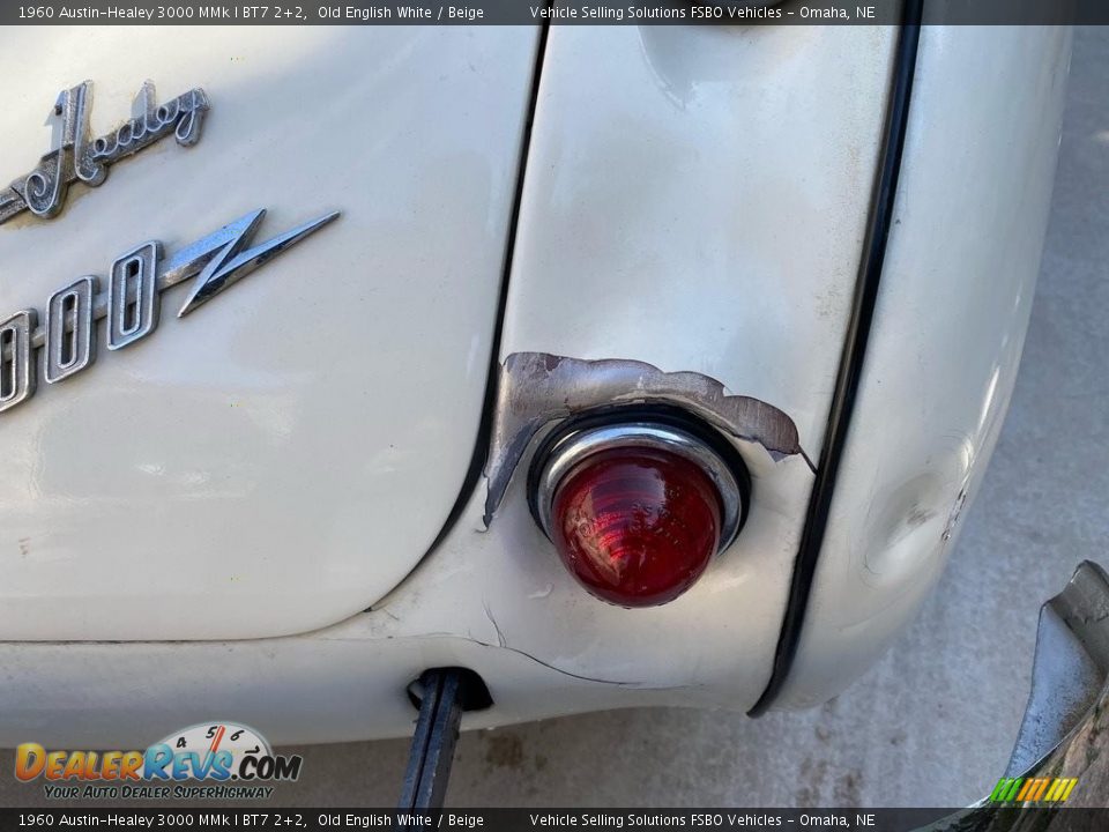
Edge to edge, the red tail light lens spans 2.3 inches.
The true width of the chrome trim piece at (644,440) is 2.7 inches.
